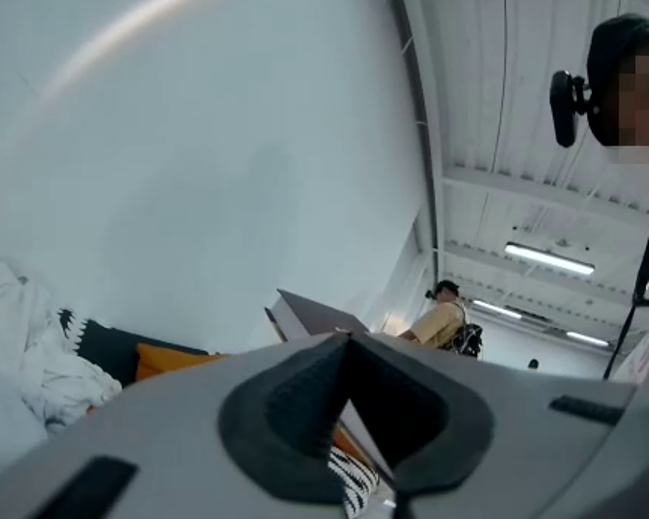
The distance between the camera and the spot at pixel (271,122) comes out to sixty-three centimetres.
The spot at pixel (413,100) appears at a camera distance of one hundred forty-four centimetres.
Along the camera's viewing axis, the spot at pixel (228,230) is sixty-six centimetres out.
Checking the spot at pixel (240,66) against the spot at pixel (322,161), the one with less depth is the spot at pixel (240,66).
